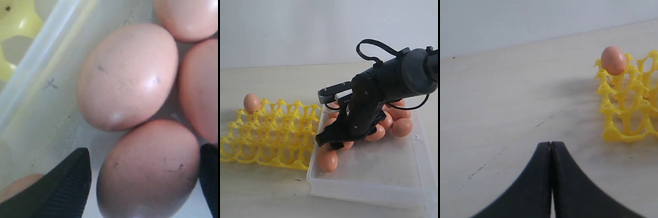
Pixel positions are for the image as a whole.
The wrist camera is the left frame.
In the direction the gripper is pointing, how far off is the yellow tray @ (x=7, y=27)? 0.4 inches
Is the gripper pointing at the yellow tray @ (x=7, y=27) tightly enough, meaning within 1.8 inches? no
